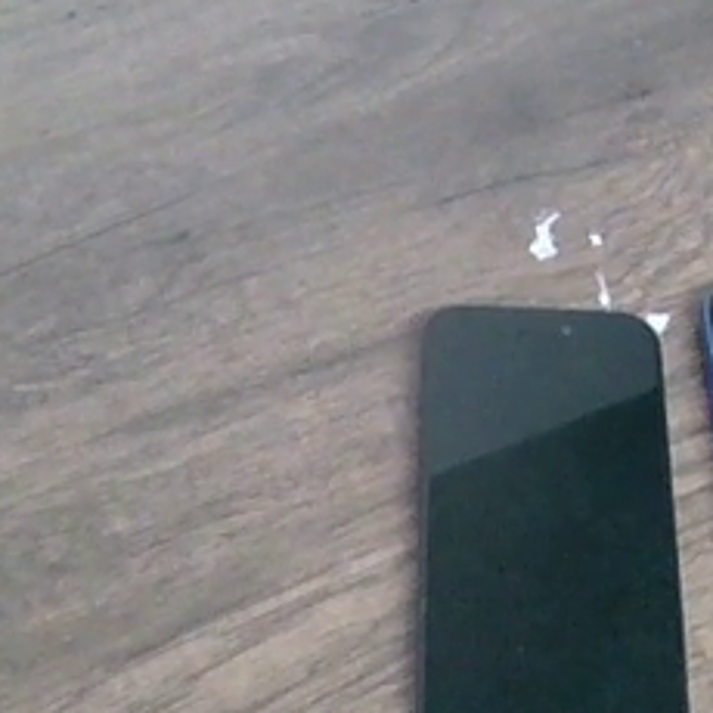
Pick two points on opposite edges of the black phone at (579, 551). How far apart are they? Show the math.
Real size ≈ 7.0 cm
Edge pixels: (423, 551), (674, 551)
Apparent size = 674 - 423 = 251 px
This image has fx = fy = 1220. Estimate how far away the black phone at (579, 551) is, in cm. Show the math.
Distance = focal length · real size / apparent size = 1220 · 7.0 / 251 = 34.0 cm
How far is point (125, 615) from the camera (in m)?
0.332
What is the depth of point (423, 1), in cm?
43.9
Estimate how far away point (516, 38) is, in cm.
43.2
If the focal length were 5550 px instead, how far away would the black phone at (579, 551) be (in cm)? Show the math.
Distance = focal length · real size / apparent size = 5550 · 7.0 / 251 = 154.8 cm
